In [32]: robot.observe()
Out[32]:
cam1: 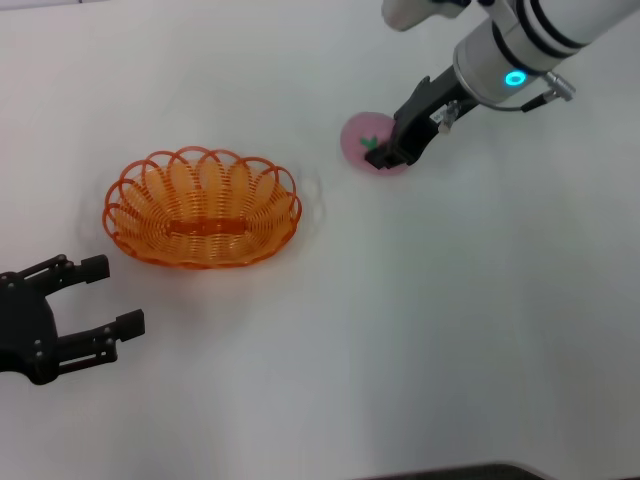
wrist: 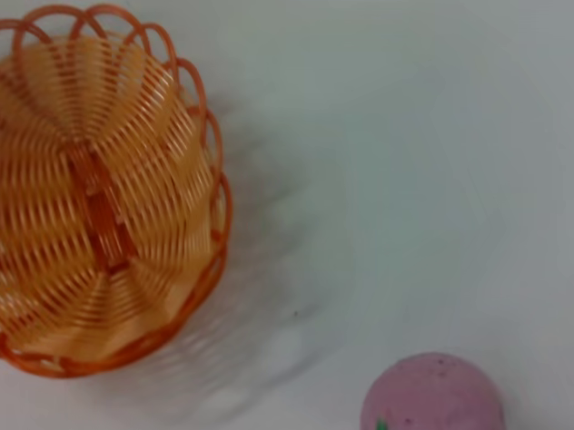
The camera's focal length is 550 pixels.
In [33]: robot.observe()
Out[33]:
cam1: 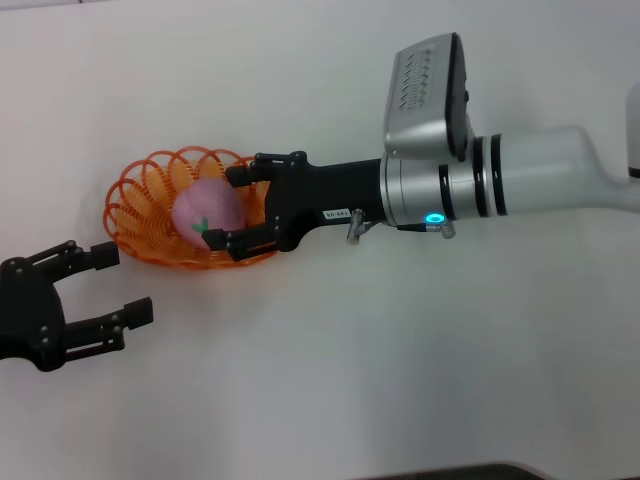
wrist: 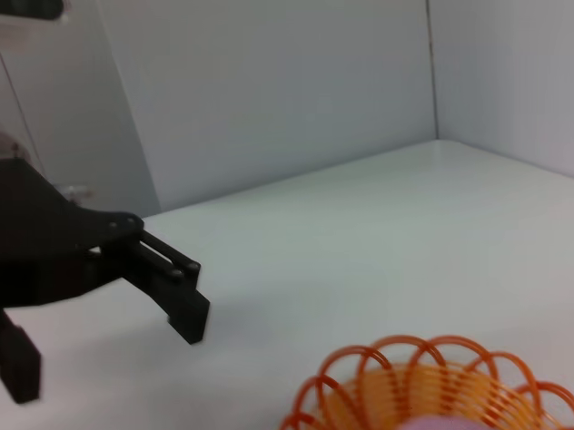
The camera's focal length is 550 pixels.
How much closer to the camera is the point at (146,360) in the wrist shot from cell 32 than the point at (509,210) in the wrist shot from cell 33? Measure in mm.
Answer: 284mm
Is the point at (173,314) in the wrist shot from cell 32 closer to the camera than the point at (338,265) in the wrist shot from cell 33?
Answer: yes
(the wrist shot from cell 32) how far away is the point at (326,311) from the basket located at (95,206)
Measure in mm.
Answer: 119mm
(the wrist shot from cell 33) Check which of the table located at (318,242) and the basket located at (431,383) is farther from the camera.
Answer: the table
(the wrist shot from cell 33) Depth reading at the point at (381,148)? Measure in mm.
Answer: 766mm
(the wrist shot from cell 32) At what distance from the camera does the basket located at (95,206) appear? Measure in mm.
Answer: 261mm
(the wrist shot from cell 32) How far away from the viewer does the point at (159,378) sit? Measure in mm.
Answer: 228mm
